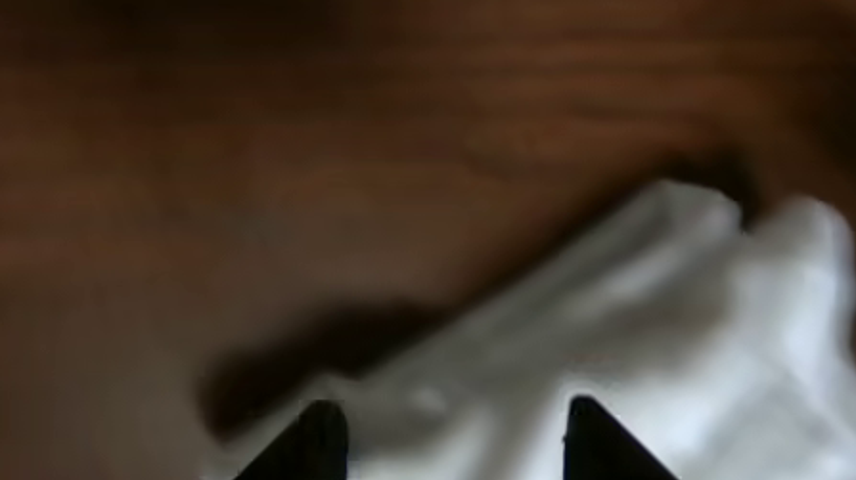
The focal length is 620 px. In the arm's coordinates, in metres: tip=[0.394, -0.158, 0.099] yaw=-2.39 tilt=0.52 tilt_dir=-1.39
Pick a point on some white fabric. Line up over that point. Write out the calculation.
White fabric: at (680, 320)
Where the gripper would land: (338, 306)
Error right in the picture ~ 0.127 m
Error up in the picture ~ -0.009 m
Picture right, in the arm's axes = (cos(yaw), sin(yaw)) = (cos(-2.39), sin(-2.39)) = (-0.731, -0.683)
Picture up, in the arm's axes = (-sin(yaw), cos(yaw)) = (0.683, -0.731)
Move = error right * picture right + error up * picture up = 0.127 * (-0.731, -0.683) + (-0.009) * (0.683, -0.731) = (-0.099, -0.080) m
Goal = tip + move = (0.394, -0.158) + (-0.099, -0.080) = (0.295, -0.238) m
Distance to move = sqrt((-0.099)**2 + (-0.080)**2) = 0.127 m
Lined up to begin with (within 0.02 m)? 0.127 >= 0.02, so no
